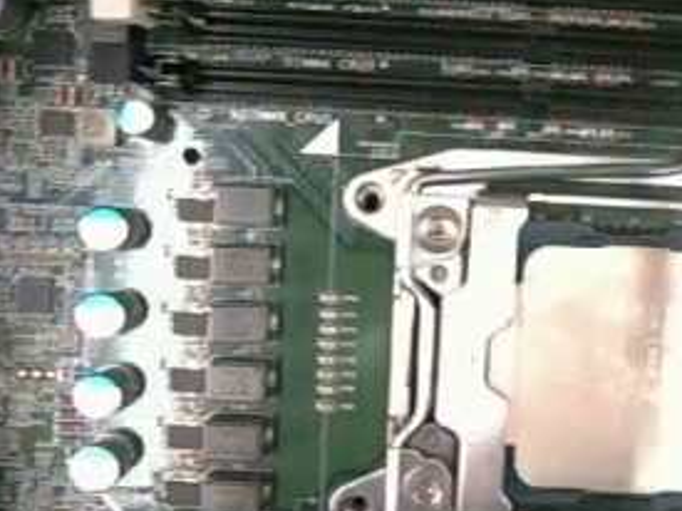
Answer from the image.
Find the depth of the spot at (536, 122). I'd say 7.0 in.
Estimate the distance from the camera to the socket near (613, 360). Close to 6.7 in.
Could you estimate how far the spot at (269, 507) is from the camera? Roughly 7.3 in from the viewpoint.
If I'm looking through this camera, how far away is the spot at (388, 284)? 7.1 in from the camera.
